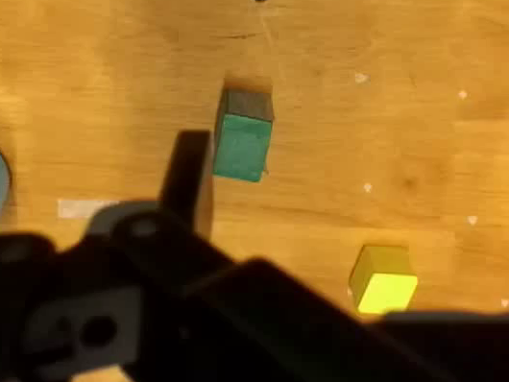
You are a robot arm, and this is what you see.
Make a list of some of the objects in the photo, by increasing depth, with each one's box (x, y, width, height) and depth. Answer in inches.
green block: [213, 90, 60, 92]; 15.2 in
yellow block: [350, 246, 68, 68]; 16.9 in

